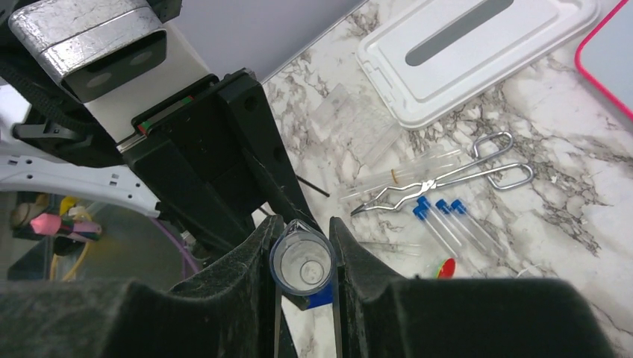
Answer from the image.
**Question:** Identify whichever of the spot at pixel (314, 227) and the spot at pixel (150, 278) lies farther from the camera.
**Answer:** The spot at pixel (150, 278).

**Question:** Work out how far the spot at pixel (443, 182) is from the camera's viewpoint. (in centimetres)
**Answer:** 43.3 centimetres.

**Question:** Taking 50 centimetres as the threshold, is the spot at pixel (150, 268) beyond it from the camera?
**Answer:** Yes.

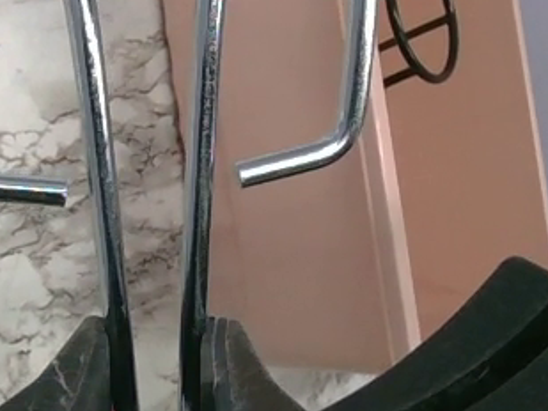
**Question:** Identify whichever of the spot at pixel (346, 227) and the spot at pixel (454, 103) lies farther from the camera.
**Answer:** The spot at pixel (454, 103).

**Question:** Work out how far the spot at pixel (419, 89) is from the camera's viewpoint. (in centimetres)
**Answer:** 55.2 centimetres.

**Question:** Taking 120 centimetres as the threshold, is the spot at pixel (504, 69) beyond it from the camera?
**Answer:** No.

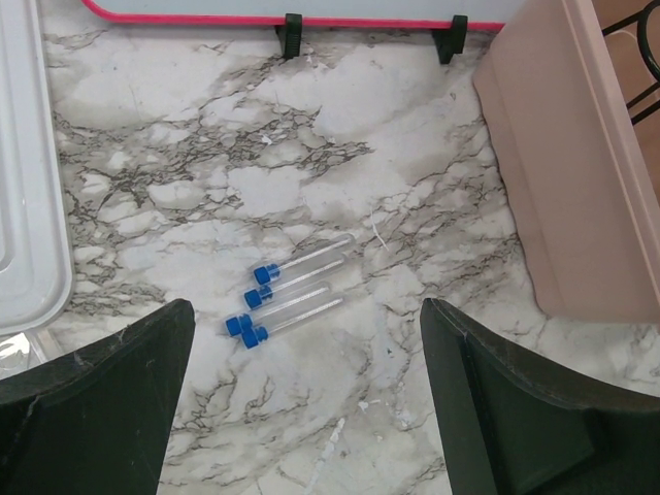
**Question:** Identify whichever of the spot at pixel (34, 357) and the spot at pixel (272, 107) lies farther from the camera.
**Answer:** The spot at pixel (272, 107).

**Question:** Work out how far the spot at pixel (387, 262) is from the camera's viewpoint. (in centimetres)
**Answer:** 37.0 centimetres.

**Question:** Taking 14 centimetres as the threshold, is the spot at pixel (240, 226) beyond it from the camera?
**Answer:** Yes.

